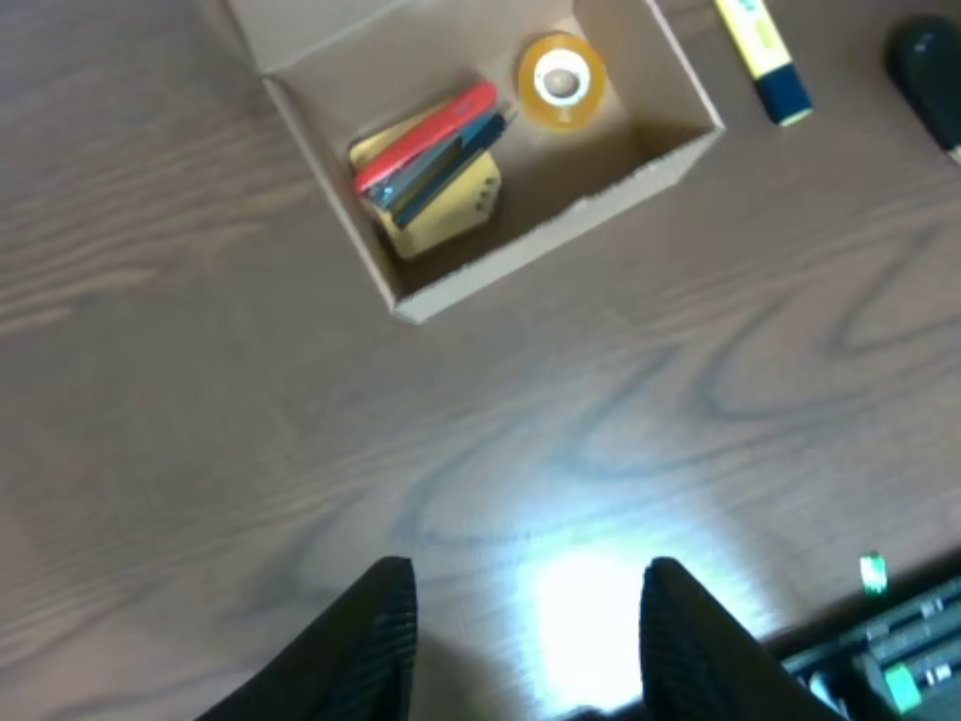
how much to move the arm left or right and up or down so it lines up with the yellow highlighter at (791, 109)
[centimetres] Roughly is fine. About 17 cm to the right and 3 cm up.
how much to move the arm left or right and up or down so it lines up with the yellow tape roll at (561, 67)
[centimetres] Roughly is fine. About 2 cm to the right and 6 cm up.
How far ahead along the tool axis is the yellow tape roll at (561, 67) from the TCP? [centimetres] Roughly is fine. Around 38 cm forward.
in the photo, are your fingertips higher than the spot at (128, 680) Yes.
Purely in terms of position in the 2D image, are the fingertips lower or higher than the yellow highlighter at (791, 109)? In the 2D image, the fingertips appear lower than the yellow highlighter at (791, 109).
